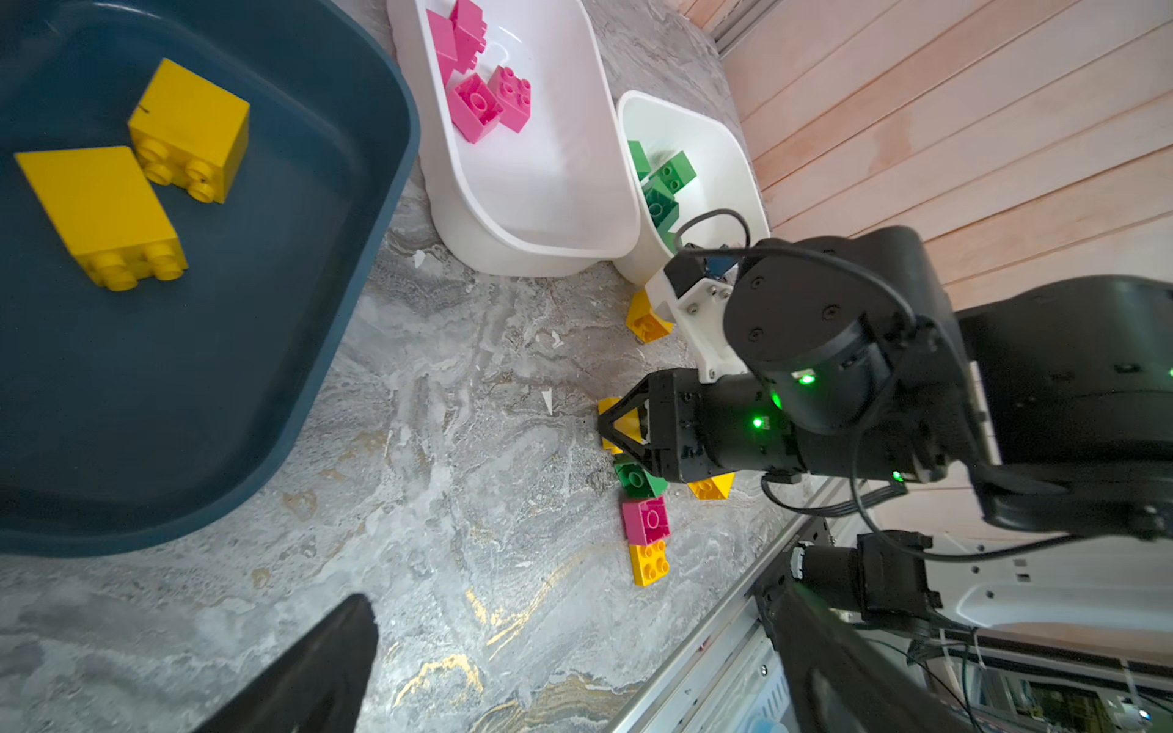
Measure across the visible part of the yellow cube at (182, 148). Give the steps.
Real span ≈ 5.1 cm
Opposite edges: (163, 184), (217, 86)
Span in the image = √((217 − 163)² + (184 − 86)²) = 112 px
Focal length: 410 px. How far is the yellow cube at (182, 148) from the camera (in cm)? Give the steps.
Distance from the camera = focal length × real span ÷ span in the image = 410 × 5.1 ÷ 112 = 18.7 cm
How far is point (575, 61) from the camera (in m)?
0.357
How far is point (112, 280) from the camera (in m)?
0.174
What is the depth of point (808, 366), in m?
0.152
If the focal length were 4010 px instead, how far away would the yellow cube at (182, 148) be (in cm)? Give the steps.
Distance from the camera = focal length × real span ÷ span in the image = 4010 × 5.1 ÷ 112 = 182.6 cm
